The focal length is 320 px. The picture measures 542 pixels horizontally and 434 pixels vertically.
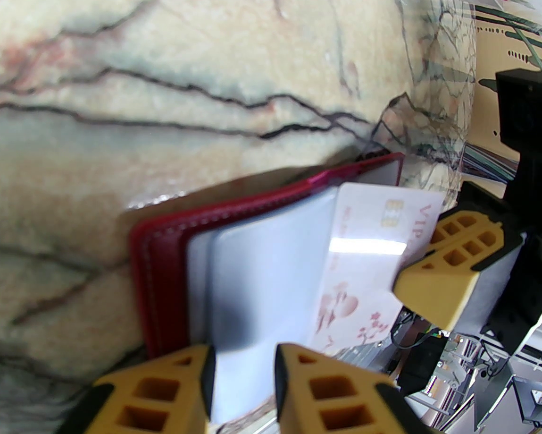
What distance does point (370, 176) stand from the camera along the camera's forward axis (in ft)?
0.439

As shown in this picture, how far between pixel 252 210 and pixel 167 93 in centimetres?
3.7

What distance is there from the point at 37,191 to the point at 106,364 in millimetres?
52

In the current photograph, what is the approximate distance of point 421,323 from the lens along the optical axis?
73.6 centimetres

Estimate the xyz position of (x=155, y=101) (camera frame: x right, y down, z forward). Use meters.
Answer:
(-0.023, -0.023, 0.058)

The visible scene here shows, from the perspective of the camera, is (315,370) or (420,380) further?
(420,380)

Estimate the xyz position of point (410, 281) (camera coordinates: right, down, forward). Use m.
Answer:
(0.063, 0.029, 0.129)

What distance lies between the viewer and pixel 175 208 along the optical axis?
72 mm

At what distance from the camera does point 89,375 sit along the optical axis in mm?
66

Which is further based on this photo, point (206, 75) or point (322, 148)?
point (322, 148)

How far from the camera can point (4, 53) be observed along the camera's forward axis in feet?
0.101

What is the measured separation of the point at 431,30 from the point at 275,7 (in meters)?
0.183

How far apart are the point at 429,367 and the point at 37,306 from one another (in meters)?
0.807

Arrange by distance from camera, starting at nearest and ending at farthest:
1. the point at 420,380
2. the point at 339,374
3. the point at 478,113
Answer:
1. the point at 339,374
2. the point at 478,113
3. the point at 420,380

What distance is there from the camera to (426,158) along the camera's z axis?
243 millimetres

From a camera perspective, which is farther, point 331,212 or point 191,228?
point 331,212

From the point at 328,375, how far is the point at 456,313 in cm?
8.7

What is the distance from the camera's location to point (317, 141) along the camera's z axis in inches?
4.18

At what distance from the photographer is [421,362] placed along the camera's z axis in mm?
645

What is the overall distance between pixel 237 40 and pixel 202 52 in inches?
0.43

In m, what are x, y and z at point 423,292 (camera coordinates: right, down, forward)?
(0.069, 0.034, 0.127)

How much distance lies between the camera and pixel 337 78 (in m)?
0.103

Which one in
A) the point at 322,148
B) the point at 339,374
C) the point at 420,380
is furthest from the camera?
the point at 420,380
